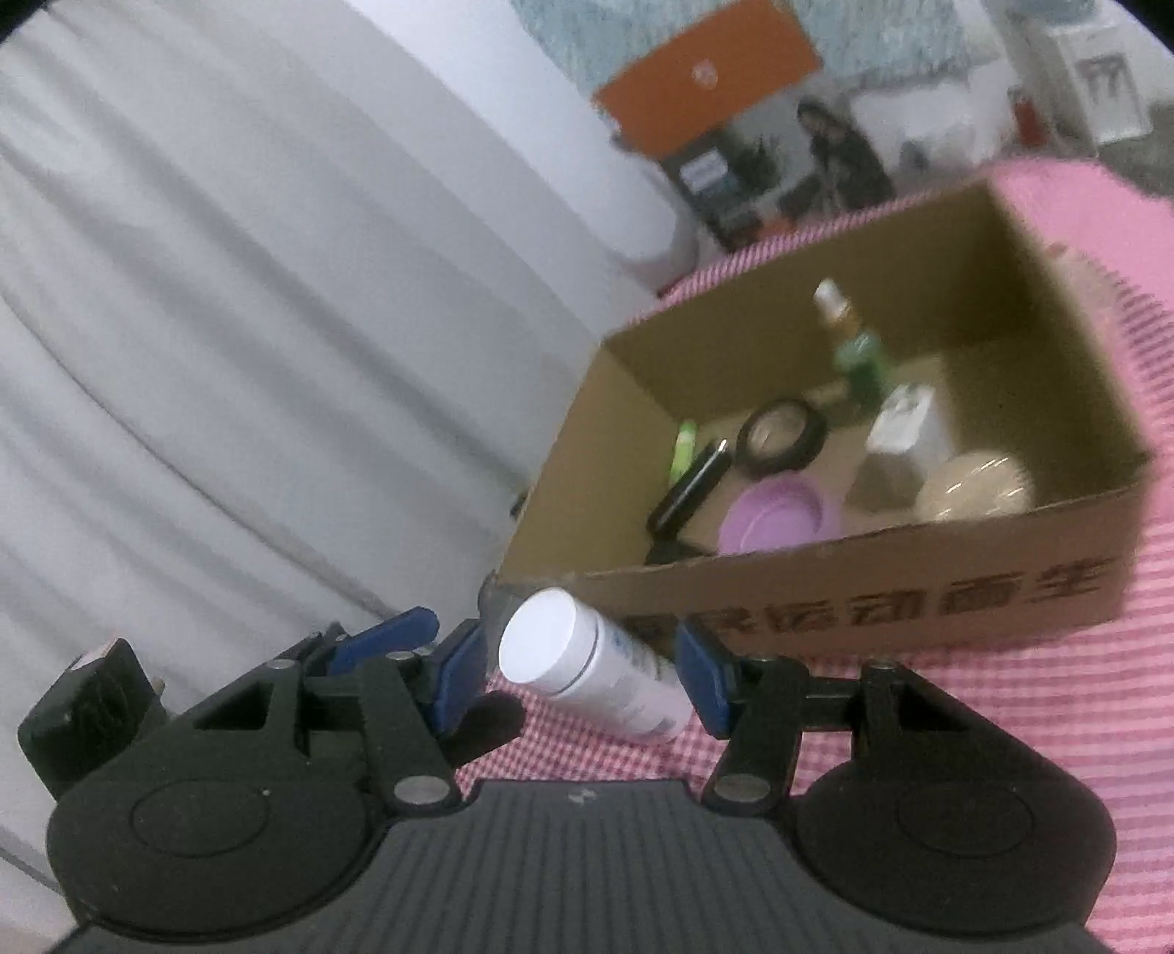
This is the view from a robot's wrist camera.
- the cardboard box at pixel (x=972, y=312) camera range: 26.4 cm
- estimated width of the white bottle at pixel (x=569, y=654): 4.6 cm
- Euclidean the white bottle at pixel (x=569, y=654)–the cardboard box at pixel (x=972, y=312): 30.8 cm
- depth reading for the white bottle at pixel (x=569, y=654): 23.5 cm
